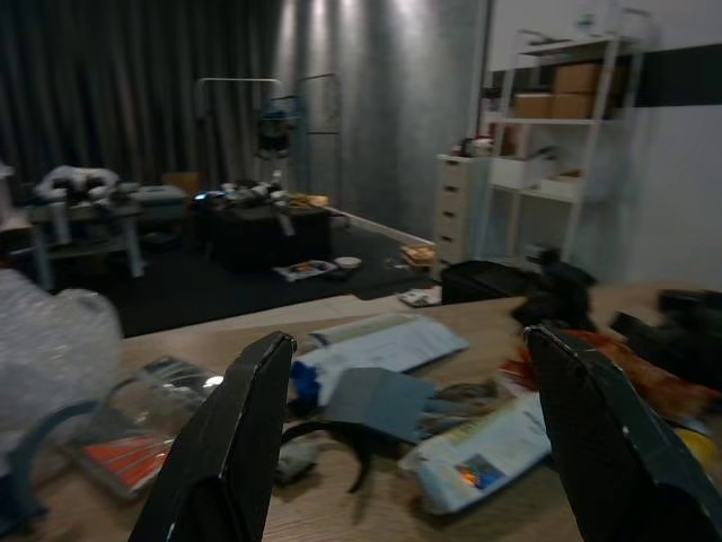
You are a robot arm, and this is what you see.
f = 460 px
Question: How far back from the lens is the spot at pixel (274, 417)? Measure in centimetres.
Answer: Approx. 9.2 centimetres.

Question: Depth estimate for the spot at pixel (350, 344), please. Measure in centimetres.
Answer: Approx. 46.2 centimetres.

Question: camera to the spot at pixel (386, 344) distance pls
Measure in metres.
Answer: Approx. 0.474 metres.

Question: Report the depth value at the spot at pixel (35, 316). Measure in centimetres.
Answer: Approx. 40.1 centimetres.

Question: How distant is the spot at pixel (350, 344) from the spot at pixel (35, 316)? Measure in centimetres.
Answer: Approx. 28.5 centimetres.

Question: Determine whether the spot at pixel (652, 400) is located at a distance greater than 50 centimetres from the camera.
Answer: No.

